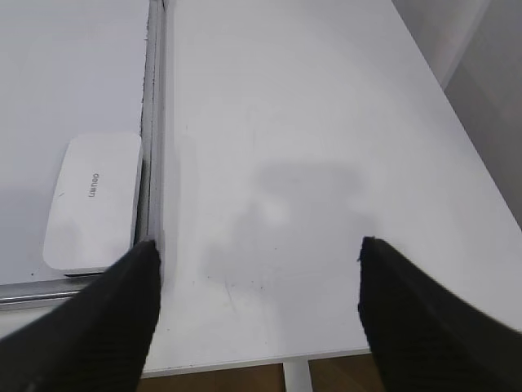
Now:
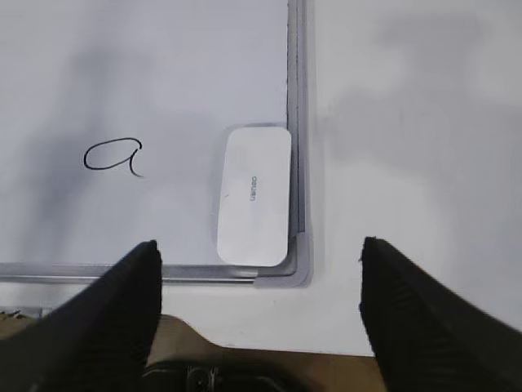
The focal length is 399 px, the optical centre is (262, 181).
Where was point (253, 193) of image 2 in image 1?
[92, 190]
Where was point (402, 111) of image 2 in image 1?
[254, 126]
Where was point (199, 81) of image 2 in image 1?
[45, 99]
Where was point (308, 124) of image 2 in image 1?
[164, 137]
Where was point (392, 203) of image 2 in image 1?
[248, 204]
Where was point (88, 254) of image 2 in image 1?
out of view
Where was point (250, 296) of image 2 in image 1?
hidden
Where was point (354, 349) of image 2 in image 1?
[209, 356]
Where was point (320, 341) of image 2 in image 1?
[170, 354]
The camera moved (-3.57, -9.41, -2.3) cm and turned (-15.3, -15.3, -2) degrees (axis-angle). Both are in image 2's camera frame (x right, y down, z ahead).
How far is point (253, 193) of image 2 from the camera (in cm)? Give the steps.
Match in image 1: (92, 190)
Lens distortion: small
Without the rotation = (92, 190) rotated by (15.3, 15.3, 2) degrees = (206, 80)
Shift in y = 80 - 193 = -113 px
Pixels from centre = 80 - 181 = -101 px
Depth = (focal length · move down - pixels from centre · move ahead) / shift = (399 · (-9.41) - (-101) · (-2.3)) / (-113) = (-3754.59 - 232.3) / (-113) = -3986.89 / (-113) = 35.3 cm
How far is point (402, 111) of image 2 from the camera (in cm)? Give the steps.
Match in image 1: (254, 126)
Lens distortion: small
Without the rotation = (254, 126) rotated by (15.3, 15.3, 2) degrees = (371, 8)
Shift in y = 8 - 111 = -103 px
Pixels from centre = 8 - 181 = -173 px
Depth = (focal length · move down - pixels from centre · move ahead) / shift = (399 · (-9.41) - (-173) · (-2.3)) / (-103) = (-3754.59 - 397.9) / (-103) = -4152.49 / (-103) = 40.3 cm
